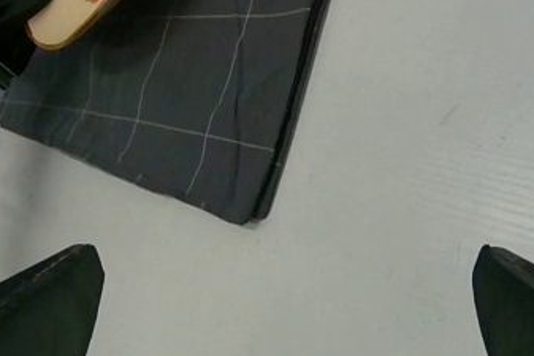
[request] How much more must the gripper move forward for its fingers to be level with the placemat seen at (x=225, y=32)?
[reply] 28.4 centimeters
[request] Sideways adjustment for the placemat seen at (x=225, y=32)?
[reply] left: 4.3 centimeters
